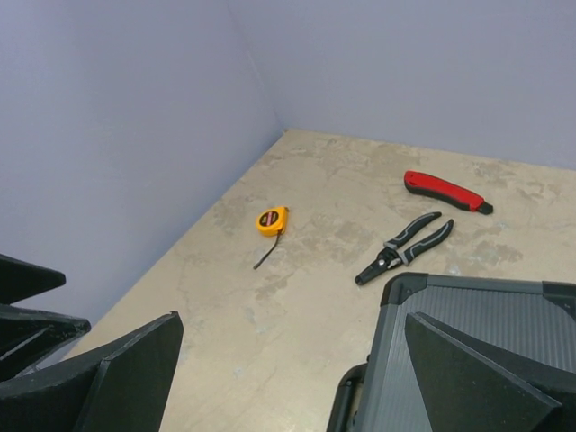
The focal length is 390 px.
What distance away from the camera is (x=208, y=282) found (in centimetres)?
71.6

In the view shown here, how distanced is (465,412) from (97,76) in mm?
745

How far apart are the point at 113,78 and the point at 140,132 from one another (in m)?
0.10

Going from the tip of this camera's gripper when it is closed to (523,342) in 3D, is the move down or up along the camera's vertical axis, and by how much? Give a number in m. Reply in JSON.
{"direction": "down", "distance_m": 0.080}

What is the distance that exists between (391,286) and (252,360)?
245 mm

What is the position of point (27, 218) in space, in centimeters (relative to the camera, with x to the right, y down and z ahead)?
(-42.9, 0.4, 65.0)

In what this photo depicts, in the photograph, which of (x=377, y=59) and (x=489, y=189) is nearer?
(x=489, y=189)

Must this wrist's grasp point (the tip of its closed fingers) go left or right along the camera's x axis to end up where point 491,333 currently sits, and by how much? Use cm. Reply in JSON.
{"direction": "right", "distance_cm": 19.6}

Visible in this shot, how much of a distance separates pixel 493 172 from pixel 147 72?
2.099ft

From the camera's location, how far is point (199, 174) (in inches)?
33.97

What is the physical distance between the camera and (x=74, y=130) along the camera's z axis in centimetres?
66.9

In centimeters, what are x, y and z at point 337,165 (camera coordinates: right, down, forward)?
(10.2, -10.5, 81.1)

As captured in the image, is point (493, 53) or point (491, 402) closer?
point (491, 402)

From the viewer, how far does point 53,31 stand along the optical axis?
2.019 feet

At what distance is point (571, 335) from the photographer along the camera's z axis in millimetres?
342

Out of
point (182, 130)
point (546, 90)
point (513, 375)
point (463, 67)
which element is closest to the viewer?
point (513, 375)

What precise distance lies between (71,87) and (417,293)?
0.62 metres

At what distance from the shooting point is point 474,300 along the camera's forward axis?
398mm

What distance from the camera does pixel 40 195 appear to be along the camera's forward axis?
655mm

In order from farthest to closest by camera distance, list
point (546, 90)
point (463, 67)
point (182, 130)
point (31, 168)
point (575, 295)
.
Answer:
point (182, 130)
point (31, 168)
point (463, 67)
point (546, 90)
point (575, 295)

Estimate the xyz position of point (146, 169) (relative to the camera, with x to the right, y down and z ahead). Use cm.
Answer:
(-27.8, -9.1, 77.5)

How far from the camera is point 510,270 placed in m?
0.51

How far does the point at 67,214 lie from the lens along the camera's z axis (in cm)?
69.2

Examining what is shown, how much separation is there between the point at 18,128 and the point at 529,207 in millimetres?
787

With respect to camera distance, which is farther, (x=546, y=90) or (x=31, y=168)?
(x=31, y=168)

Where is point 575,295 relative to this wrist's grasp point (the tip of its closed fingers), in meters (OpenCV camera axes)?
(0.274, 0.039, 0.216)

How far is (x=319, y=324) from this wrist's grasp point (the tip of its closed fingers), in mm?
439
